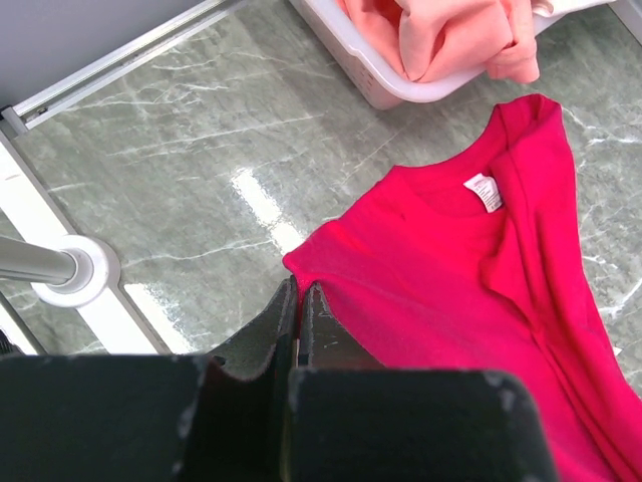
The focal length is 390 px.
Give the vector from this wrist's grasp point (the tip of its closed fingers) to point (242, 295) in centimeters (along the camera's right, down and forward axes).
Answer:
(-6.2, 2.8, 19.5)

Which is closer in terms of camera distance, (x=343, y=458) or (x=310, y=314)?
(x=343, y=458)

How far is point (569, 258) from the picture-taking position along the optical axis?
0.354 metres

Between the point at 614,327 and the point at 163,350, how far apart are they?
441mm

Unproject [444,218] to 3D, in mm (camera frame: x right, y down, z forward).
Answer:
(115, -23, 360)

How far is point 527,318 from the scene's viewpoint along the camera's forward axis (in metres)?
0.360

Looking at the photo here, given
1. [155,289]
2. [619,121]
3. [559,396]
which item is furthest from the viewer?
[619,121]

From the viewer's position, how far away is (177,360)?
34mm

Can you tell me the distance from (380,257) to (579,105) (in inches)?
11.64

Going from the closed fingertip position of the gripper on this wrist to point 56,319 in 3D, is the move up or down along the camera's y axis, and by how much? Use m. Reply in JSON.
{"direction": "down", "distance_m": 0.045}

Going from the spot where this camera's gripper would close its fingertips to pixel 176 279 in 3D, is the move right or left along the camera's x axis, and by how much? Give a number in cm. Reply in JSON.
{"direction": "left", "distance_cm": 11.7}

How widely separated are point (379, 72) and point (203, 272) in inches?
8.45

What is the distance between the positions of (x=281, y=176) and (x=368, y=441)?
0.344m

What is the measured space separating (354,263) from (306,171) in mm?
98

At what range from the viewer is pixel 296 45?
1.252ft

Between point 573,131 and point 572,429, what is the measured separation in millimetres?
303

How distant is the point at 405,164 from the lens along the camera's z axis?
38.5cm

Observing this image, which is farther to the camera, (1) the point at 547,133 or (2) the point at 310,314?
(1) the point at 547,133

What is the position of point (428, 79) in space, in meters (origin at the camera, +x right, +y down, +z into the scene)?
(0.078, -0.117, 0.279)

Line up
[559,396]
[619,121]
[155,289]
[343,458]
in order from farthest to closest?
[619,121] > [559,396] > [155,289] > [343,458]

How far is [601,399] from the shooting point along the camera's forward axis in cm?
34.5

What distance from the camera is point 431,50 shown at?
0.265m

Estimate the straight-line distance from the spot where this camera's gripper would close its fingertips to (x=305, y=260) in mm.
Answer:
180

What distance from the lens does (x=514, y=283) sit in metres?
0.355

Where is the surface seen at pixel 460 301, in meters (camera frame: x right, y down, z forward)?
(0.128, 0.052, 0.354)

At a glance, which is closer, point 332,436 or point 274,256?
point 332,436

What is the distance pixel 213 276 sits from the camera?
342 millimetres
